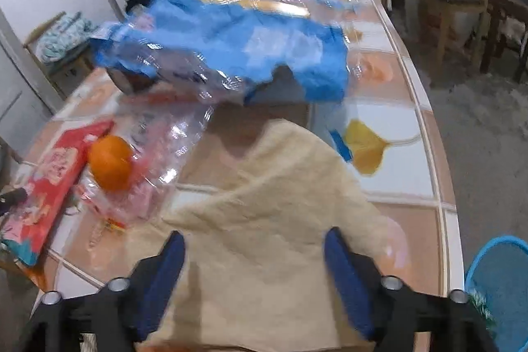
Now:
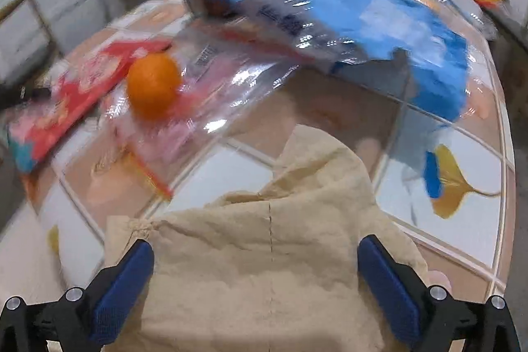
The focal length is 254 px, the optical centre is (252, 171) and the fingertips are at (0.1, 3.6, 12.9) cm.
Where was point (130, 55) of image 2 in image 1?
[83, 142]
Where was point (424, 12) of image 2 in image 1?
[297, 22]
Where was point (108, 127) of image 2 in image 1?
[88, 207]
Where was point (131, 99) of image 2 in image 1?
[98, 178]
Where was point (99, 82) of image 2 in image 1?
[66, 172]
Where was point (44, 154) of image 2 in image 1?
[41, 246]
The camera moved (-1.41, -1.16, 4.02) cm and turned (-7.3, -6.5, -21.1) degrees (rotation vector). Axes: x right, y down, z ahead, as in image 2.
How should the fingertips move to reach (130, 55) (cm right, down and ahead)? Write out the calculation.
In image 1: (83, 142)
Lens distortion: too large to triangulate
Depth by eye ≈ 24.0 cm
Right of the camera ≈ -13.7 cm
Down from the camera ≈ -13.0 cm
From the fingertips = (right, down, depth) - fingertips = (-13.7, -13.0, 24.0) - (0.1, 3.6, 12.9) = (-13.8, -16.6, 11.1) cm
Would the fingertips close on that exact spot? no
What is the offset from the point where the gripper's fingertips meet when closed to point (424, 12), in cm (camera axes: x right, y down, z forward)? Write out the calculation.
In image 1: (297, 22)
Lens distortion: too large to triangulate
Depth by eye ≈ 11.6 cm
Right of the camera ≈ 11.6 cm
Down from the camera ≈ -10.8 cm
From the fingertips = (right, down, depth) - fingertips = (11.6, -10.8, 11.6) - (0.1, 3.6, 12.9) = (11.5, -14.4, -1.3) cm
Would the fingertips close on that exact spot? no
